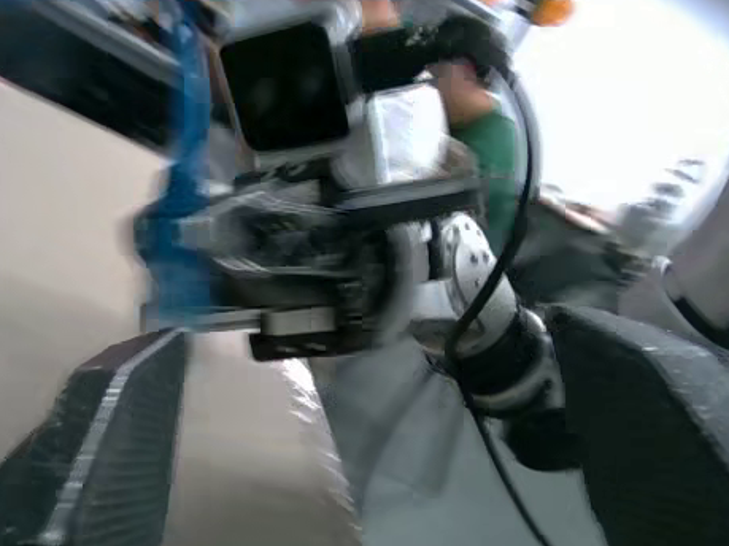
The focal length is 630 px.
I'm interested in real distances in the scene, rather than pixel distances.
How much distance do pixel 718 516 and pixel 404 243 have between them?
0.471 ft

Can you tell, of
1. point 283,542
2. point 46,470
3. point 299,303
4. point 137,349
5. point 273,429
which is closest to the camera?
point 46,470

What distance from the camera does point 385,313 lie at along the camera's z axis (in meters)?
0.203

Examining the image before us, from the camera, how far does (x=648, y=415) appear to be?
7.7 centimetres

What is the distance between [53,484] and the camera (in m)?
0.059

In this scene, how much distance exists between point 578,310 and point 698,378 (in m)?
0.030

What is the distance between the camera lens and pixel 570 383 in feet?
0.326

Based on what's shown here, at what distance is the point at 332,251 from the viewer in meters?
0.191

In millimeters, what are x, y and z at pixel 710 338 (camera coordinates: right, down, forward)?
(181, 35, 340)

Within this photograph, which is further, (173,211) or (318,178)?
(318,178)

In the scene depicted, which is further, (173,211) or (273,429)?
(273,429)

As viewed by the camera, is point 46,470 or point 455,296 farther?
point 455,296

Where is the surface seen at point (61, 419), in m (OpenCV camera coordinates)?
(-0.034, 0.016, 0.066)

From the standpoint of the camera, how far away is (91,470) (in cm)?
6.1

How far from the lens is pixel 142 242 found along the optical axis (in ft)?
0.422

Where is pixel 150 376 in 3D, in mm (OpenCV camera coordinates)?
(-29, 14, 81)

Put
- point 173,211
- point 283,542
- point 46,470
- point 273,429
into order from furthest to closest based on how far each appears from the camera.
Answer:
point 273,429, point 283,542, point 173,211, point 46,470

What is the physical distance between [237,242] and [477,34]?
0.111 meters

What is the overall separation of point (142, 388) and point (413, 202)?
12.7 centimetres

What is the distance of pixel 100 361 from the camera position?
0.079 m

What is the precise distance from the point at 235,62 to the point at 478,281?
0.509 ft

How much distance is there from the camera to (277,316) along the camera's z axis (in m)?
0.191

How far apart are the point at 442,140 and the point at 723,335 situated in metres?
0.212
